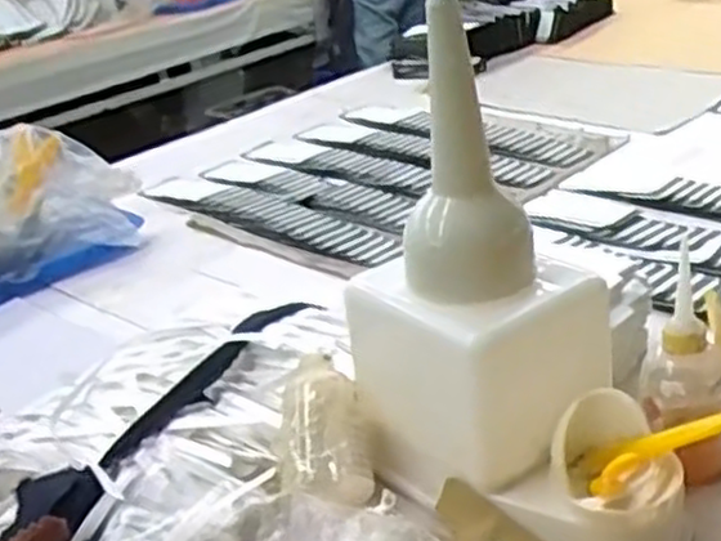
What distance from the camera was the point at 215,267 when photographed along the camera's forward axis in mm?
1147

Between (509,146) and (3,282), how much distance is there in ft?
2.345

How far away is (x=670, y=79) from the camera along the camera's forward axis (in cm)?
165.4

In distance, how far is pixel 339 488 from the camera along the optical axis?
0.639 metres

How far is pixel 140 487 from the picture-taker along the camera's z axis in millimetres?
663

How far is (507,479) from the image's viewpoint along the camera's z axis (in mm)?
601

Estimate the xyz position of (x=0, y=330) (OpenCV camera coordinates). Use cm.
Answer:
(-38.8, 6.5, 105.3)

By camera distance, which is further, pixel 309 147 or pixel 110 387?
pixel 309 147

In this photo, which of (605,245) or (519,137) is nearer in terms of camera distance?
(605,245)

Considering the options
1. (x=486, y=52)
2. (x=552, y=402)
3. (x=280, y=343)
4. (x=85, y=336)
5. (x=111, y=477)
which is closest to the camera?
(x=552, y=402)

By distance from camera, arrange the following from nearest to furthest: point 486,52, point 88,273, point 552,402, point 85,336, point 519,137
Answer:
point 552,402
point 85,336
point 88,273
point 519,137
point 486,52

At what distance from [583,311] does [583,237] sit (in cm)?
44.7

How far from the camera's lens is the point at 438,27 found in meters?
0.580

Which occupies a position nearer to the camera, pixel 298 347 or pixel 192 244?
pixel 298 347

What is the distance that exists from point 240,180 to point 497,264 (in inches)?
34.67

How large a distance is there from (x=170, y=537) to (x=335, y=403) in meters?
0.141

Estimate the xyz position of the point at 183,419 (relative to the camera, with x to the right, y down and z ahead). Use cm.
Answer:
(-13.3, 11.3, 71.9)

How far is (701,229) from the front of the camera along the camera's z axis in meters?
1.006

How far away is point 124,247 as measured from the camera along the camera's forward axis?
1.210 m

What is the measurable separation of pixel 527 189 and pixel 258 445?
26.33 inches

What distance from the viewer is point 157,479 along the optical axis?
26.35 inches

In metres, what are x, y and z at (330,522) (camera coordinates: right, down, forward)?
(-0.018, 0.155, 0.570)

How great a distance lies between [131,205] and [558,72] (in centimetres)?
87.1
